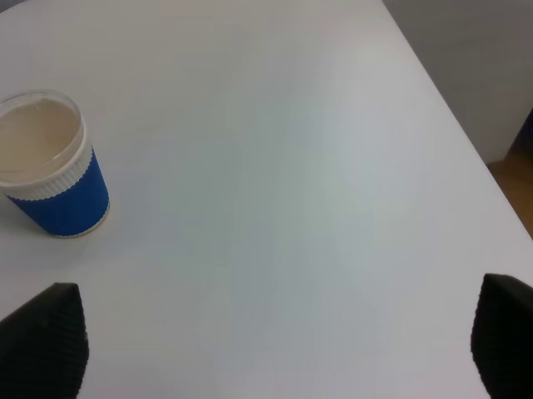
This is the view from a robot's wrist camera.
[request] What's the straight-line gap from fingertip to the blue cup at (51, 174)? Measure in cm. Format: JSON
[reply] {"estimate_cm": 26.4}
